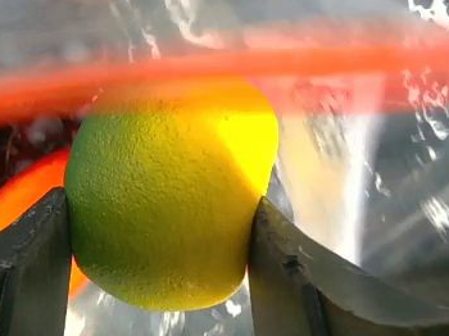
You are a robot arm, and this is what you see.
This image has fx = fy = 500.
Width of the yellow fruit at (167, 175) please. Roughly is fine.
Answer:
~0.05 meters.
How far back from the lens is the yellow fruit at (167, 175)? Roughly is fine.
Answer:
~0.12 meters.
